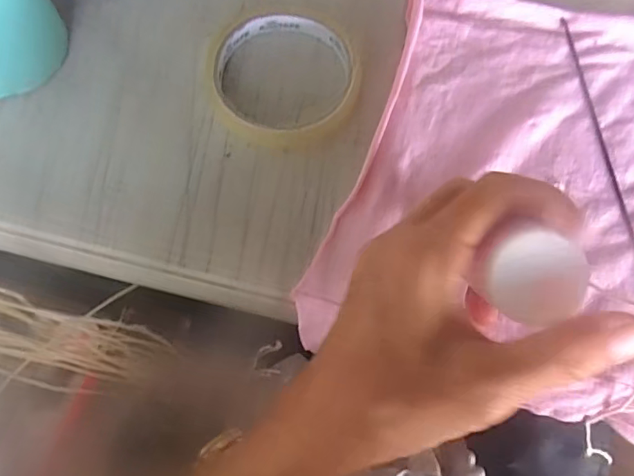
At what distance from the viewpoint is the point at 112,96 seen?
0.287 metres

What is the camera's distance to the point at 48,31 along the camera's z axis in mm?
284

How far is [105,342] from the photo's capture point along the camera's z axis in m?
0.283

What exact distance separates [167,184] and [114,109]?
0.181 feet

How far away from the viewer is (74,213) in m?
0.270

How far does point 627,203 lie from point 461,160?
94 mm

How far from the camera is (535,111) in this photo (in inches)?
11.43

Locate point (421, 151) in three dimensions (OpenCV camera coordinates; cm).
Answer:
(5.8, -4.8, 28.1)

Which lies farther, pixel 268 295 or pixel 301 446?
pixel 268 295

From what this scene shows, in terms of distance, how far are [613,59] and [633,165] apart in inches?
2.85

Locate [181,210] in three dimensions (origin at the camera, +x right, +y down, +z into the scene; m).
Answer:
(-0.072, -0.015, 0.269)

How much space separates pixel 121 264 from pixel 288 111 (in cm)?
12.5

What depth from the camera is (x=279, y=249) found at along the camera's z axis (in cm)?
26.4

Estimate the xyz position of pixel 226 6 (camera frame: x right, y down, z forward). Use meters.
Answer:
(-0.055, -0.142, 0.314)

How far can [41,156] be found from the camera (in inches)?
10.85

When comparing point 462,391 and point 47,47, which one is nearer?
point 462,391

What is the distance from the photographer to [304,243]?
26.6 cm

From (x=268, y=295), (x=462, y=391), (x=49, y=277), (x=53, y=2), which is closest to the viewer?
(x=462, y=391)

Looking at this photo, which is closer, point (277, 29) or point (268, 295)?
point (268, 295)

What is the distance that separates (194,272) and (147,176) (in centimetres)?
6.0

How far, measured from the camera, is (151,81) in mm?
291

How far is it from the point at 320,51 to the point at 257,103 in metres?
0.054

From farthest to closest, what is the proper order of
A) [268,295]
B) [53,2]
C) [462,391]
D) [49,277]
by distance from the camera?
[49,277]
[53,2]
[268,295]
[462,391]
